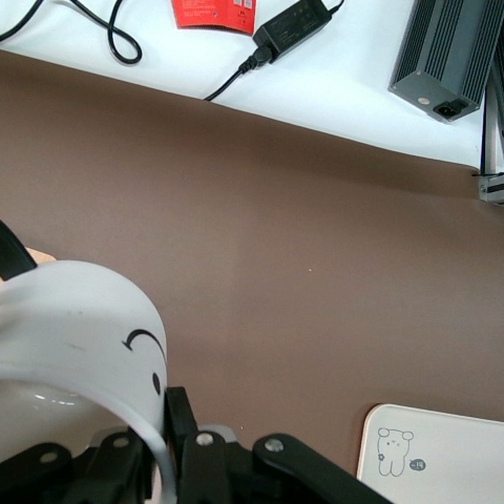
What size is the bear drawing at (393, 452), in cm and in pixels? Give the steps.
True size: about 6.1 cm
Opposite edges: (392, 474), (396, 429)
Size in the image = sqrt((396 - 392)^2 + (474 - 429)^2) = 45 px
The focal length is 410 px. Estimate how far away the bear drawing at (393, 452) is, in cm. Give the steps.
Distance = focal length * true size / size in the image = 410 * 6.1 / 45 = 55.6 cm
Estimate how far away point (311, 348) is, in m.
0.54
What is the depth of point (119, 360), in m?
0.12
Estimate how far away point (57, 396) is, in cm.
20.0
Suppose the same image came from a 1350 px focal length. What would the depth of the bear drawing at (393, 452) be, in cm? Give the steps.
Distance = focal length * true size / size in the image = 1350 * 6.1 / 45 = 183.0 cm
